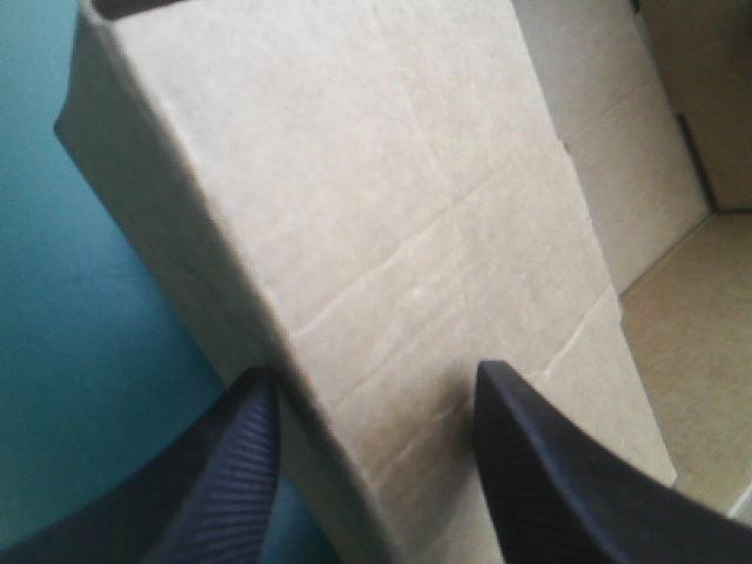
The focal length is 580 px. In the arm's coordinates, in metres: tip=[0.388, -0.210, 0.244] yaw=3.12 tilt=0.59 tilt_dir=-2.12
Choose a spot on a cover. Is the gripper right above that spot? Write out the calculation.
Cover: at (388, 235)
Spot straight below the gripper: (378, 405)
Offset right in the picture ≈ 0.000 m
Offset up in the picture ≈ 0.034 m
Picture right, in the arm's axes = (cos(yaw), sin(yaw)) = (cos(3.12), sin(3.12)) = (-1.000, 0.022)
Picture up, in the arm's axes = (-sin(yaw), cos(yaw)) = (-0.022, -1.000)
Move = offset right * picture right + offset up * picture up = 0.000 * (-1.000, 0.022) + 0.034 * (-0.022, -1.000) = (-0.001, -0.034) m
New position = tip + move = (0.388, -0.210) + (-0.001, -0.034) = (0.387, -0.244) m
Length of the move = sqrt((-0.001)^2 + (-0.034)^2) = 0.034 m
Lined up (within 0.02 m)? 0.034 >= 0.02, so no
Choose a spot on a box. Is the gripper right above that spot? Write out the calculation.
Box: at (388, 176)
Spot straight below the gripper: (378, 405)
Offset right in the picture ≈ 0.001 m
Offset up in the picture ≈ 0.047 m
Picture right, in the arm's axes = (cos(yaw), sin(yaw)) = (cos(3.12), sin(3.12)) = (-1.000, 0.022)
Picture up, in the arm's axes = (-sin(yaw), cos(yaw)) = (-0.022, -1.000)
Move = offset right * picture right + offset up * picture up = 0.001 * (-1.000, 0.022) + 0.047 * (-0.022, -1.000) = (-0.002, -0.047) m
New position = tip + move = (0.388, -0.210) + (-0.002, -0.047) = (0.386, -0.257) m
Length of the move = sqrt((-0.002)^2 + (-0.047)^2) = 0.047 m
Lined up (within 0.02 m)? 0.047 >= 0.02, so no
